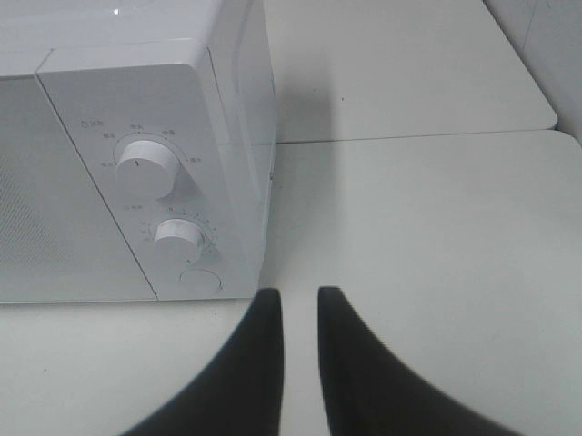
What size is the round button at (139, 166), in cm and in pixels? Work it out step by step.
Actual size: about 3.6 cm
Edges: (119, 159), (174, 179)
Size in pixels = sqrt((174 - 119)^2 + (179 - 159)^2) = 59 px
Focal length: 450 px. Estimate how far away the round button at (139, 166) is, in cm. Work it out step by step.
Depth = focal length * actual size / size in pixels = 450 * 3.6 / 59 = 27.5 cm
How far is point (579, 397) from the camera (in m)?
0.359
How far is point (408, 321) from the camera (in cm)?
41.0
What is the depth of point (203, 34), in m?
0.280
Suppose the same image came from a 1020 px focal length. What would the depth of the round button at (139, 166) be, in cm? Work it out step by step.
Depth = focal length * actual size / size in pixels = 1020 * 3.6 / 59 = 62.2 cm
